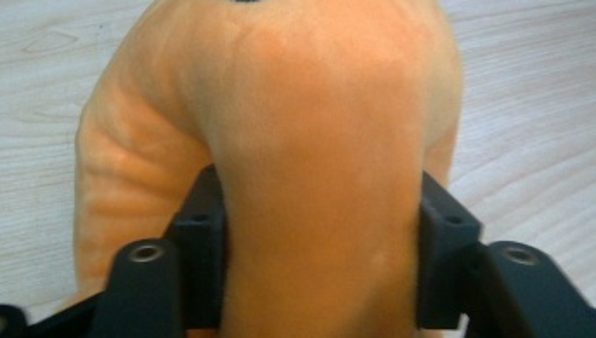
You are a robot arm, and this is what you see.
the spot at (243, 123) camera depth:
79 mm
camera proximity the spot at (487, 127) vs the spot at (314, 177):
The spot at (314, 177)
the spot at (321, 151) z distance from camera:
78 mm
distance from camera to the spot at (522, 266):
69 mm
the spot at (245, 170) z distance from camera:
80 mm
